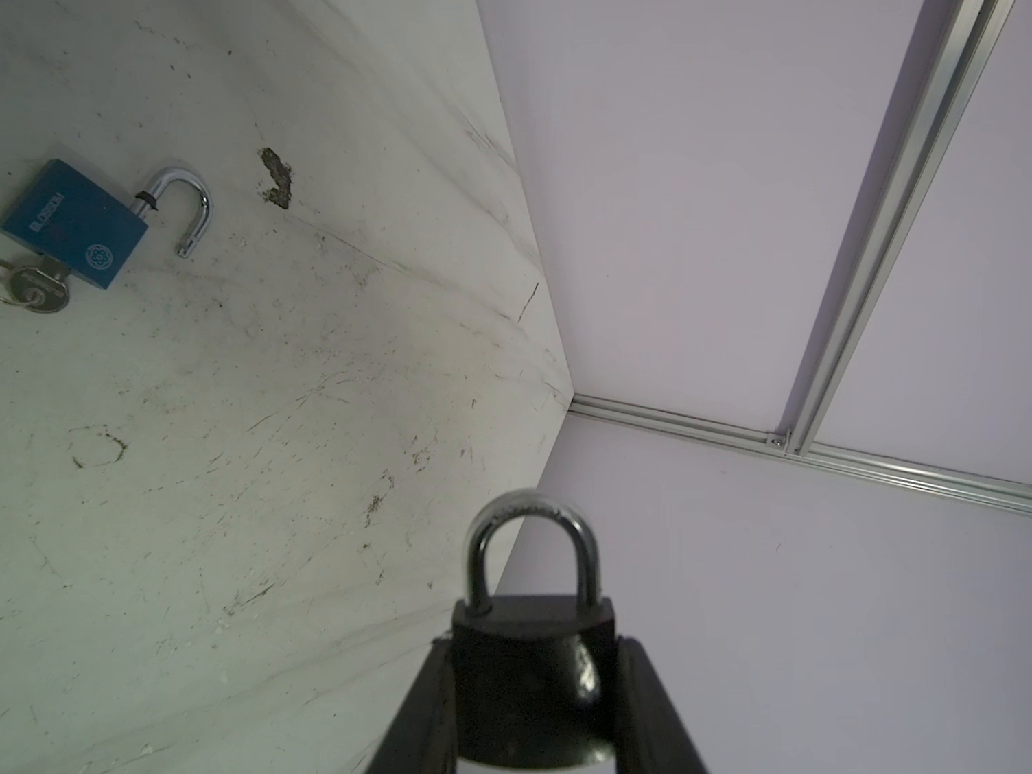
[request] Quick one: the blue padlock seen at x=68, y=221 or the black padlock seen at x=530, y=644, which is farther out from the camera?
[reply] blue padlock
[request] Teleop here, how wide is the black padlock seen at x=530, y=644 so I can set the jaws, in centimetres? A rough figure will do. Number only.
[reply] 3
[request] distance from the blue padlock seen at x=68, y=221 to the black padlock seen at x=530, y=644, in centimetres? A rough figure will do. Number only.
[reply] 25
